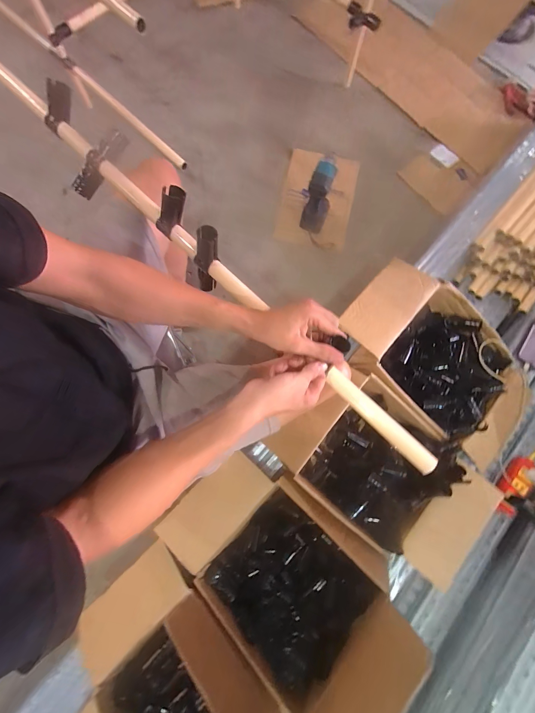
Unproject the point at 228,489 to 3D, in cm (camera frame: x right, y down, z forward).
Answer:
(-8.9, 30.0, 67.3)

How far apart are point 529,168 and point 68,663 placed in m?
1.882

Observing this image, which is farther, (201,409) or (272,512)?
(272,512)

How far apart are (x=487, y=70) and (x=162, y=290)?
172.7cm

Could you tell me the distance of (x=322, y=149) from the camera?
4.131 feet

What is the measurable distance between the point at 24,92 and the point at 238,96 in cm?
85.4

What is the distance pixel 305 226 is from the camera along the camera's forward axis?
1065mm

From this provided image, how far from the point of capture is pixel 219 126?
1.136 meters

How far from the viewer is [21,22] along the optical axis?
103.9 centimetres

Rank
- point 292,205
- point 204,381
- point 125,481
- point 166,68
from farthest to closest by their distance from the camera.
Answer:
point 166,68
point 292,205
point 204,381
point 125,481

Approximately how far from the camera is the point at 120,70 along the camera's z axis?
3.868 ft

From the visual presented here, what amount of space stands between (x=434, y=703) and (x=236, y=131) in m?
1.771

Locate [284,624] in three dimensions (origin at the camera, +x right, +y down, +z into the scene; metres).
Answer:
(0.035, 0.561, 0.622)

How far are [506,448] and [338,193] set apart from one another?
1018mm

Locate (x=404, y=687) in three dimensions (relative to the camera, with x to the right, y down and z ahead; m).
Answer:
(0.214, 0.516, 0.465)

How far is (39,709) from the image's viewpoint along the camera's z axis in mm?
627

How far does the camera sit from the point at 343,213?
3.727 feet

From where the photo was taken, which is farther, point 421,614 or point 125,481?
point 421,614

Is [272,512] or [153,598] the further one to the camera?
[153,598]

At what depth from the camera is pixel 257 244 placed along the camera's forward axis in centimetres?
109.2

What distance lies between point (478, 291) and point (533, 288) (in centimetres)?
14.0

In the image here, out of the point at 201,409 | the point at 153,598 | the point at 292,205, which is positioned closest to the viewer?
the point at 201,409

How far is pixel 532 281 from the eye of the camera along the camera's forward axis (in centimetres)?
89.0
